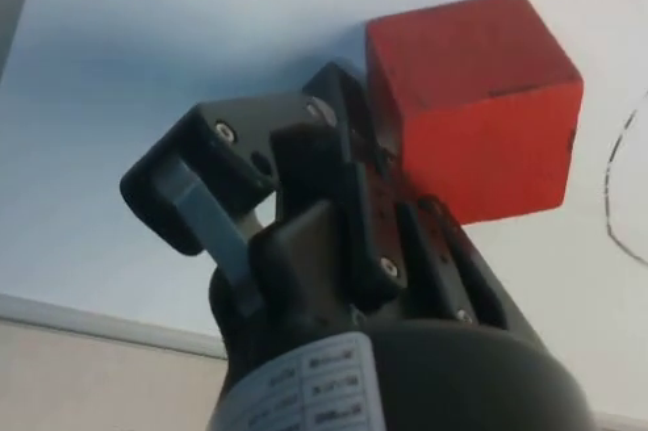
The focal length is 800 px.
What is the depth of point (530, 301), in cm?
38.0
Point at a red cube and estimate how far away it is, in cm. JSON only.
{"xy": [479, 88], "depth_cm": 22.4}
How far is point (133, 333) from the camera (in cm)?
36.1
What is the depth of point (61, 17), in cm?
25.5
